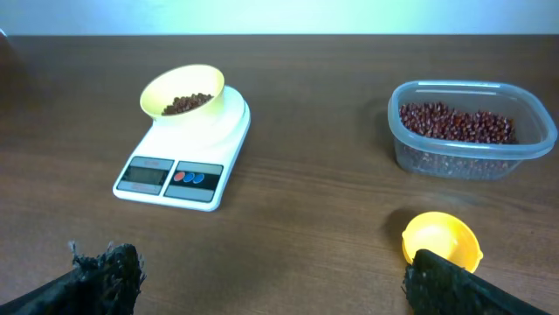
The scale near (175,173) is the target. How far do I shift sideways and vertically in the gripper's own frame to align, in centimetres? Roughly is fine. 14 cm left, then 11 cm down
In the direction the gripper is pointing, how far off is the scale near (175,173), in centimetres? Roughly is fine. Approximately 26 cm
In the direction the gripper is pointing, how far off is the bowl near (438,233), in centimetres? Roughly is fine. Approximately 16 cm
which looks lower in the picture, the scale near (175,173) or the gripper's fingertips The gripper's fingertips
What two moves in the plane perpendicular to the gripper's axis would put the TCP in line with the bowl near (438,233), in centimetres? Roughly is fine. 16 cm right, then 12 cm down
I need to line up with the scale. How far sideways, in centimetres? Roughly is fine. 14 cm left
